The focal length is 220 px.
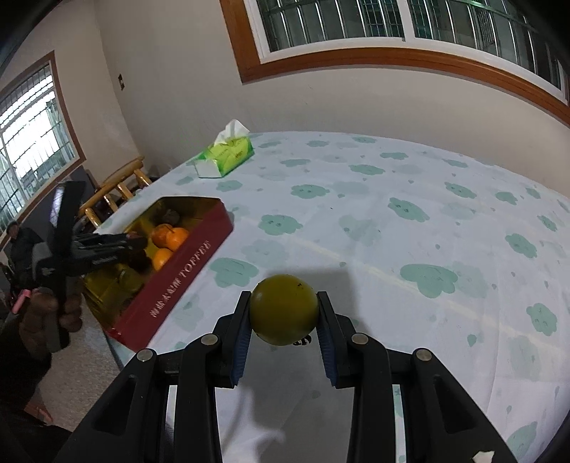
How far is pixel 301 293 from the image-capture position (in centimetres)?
10.0

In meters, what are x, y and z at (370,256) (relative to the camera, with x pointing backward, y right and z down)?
(-0.236, 0.098, 0.016)

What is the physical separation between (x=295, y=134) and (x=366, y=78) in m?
0.34

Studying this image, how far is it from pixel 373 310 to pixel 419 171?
313mm

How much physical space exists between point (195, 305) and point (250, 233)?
125 mm

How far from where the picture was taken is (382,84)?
21.42 inches

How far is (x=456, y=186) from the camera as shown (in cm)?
29.6

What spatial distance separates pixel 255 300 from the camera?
0.10 meters

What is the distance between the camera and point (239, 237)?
30.8 centimetres

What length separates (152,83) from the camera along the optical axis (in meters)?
1.18

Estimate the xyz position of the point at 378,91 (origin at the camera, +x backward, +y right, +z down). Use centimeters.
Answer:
(-57.1, 32.6, -51.7)

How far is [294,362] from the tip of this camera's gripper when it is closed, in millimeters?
77

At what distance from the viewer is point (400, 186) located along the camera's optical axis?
1.063 ft

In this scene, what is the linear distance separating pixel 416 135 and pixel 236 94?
86.7 centimetres

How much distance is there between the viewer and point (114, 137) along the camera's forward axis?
1885mm

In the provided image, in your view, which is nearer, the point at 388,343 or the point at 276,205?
the point at 388,343

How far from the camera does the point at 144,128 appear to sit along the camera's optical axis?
1.72 meters

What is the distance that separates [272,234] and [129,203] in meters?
0.52

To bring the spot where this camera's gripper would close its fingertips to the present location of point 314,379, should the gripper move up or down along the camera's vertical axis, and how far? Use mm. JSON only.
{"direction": "down", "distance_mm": 76}

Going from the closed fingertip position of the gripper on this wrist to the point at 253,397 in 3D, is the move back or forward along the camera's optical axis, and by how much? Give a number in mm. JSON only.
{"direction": "forward", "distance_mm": 20}

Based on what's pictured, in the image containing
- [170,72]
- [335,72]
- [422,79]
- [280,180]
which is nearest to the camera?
[280,180]

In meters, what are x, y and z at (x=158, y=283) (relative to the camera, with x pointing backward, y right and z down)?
(-0.212, -0.139, 0.046)

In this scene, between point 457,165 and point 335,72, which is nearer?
point 457,165

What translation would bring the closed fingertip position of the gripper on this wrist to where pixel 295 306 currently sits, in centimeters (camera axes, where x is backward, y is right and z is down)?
(3.3, 0.4, -0.8)

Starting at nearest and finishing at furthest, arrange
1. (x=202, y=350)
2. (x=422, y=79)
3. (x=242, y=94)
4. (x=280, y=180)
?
(x=202, y=350) → (x=280, y=180) → (x=422, y=79) → (x=242, y=94)

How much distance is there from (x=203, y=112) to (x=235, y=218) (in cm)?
118.1

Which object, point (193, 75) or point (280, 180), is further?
point (193, 75)
